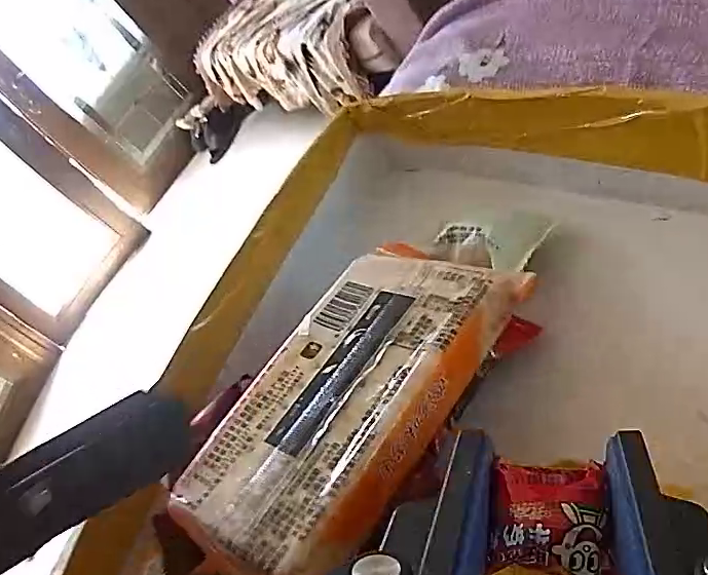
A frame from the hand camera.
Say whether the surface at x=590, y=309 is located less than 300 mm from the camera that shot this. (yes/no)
yes
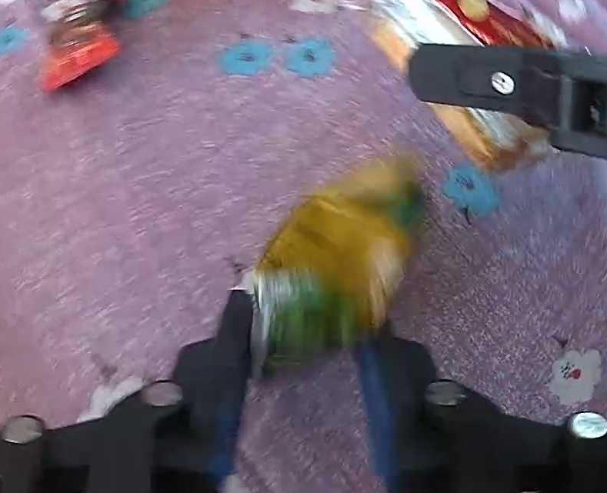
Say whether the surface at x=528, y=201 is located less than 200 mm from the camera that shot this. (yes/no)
yes
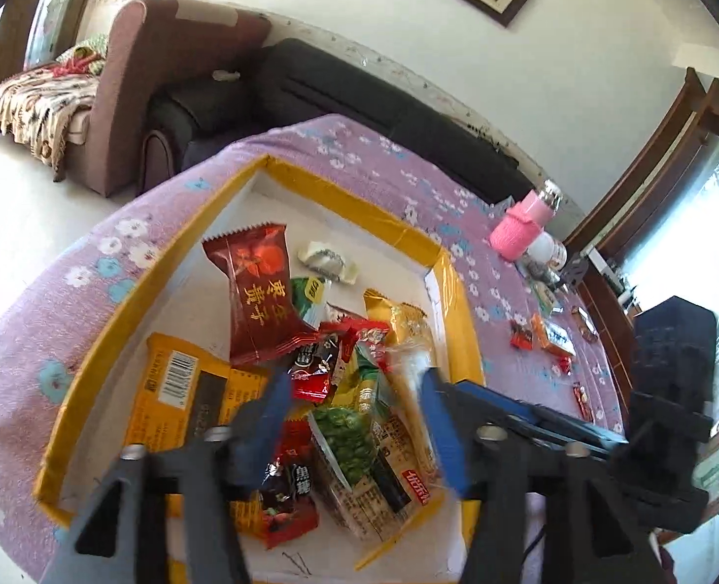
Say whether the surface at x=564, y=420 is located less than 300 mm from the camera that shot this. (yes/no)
yes
